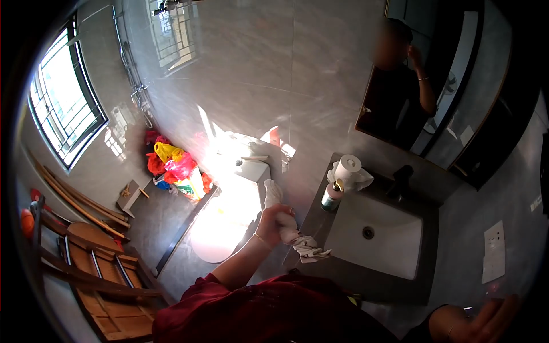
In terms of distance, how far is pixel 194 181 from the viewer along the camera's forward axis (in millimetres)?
1518

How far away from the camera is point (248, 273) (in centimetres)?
35.9

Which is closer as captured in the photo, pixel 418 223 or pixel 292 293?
pixel 292 293

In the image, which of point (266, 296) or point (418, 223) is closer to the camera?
point (266, 296)

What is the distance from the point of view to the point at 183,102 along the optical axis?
3.038 feet

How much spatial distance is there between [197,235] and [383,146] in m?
1.176

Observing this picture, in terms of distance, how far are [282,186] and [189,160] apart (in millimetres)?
939

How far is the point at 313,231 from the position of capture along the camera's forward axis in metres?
0.563

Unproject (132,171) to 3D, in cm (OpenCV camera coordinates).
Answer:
(-180.3, -2.9, 150.9)

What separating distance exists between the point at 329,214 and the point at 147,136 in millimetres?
2015

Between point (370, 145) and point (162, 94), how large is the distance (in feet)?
4.528

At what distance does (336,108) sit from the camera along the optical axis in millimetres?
565

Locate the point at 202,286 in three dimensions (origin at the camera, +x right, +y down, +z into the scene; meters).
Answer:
(-0.167, 0.229, 0.274)

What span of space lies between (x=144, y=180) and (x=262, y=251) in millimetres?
2027

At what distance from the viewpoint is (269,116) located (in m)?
0.730

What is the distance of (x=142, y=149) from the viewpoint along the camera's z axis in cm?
157.5

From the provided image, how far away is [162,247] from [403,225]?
1910mm

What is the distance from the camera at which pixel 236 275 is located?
336 mm

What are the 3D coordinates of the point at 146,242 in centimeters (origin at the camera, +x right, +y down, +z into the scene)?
(-144.5, 71.7, 130.1)

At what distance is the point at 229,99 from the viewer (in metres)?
0.754
